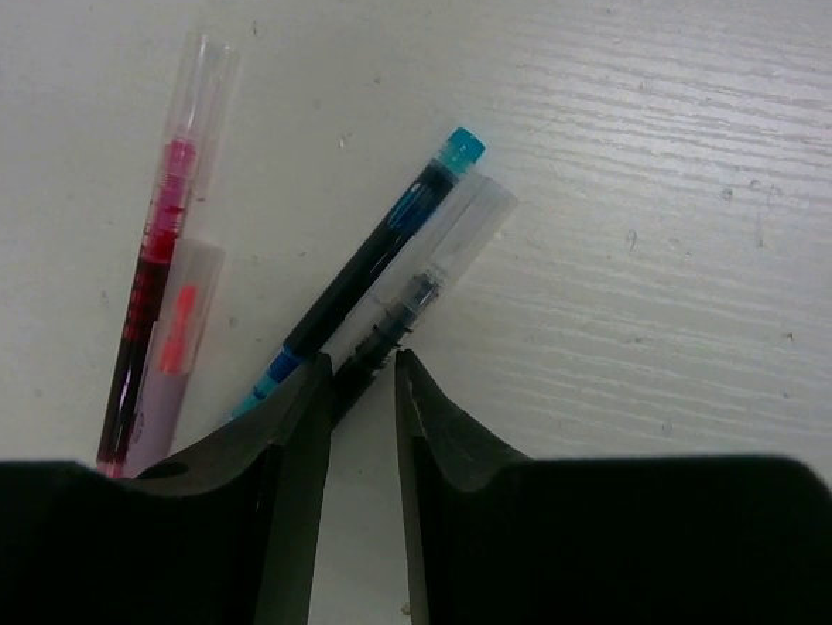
Prompt: Would pushing the blue pen located at column 462, row 147 toward the thin red pen located at column 208, row 60 send it rightward in this image?
Response: No

Prompt: For a narrow frame that holds only half the photo, left or right, which half should go in so the thin red pen located at column 208, row 60 is excluded?
Response: Right

Prompt: If the photo is revealed on screen with a downward wipe, which of the blue pen located at column 462, row 147 or the pink pen located at column 197, row 260 shows up first?
Response: The blue pen

Prompt: Does a band rising from the image's bottom edge touch the pink pen located at column 197, row 260 before it touches the blue pen located at column 462, row 147?
Response: Yes

Prompt: Sweeping a sheet leftward across the whole view, which ends up covered first: the blue pen located at column 462, row 147 or the pink pen located at column 197, row 260?
Response: The blue pen

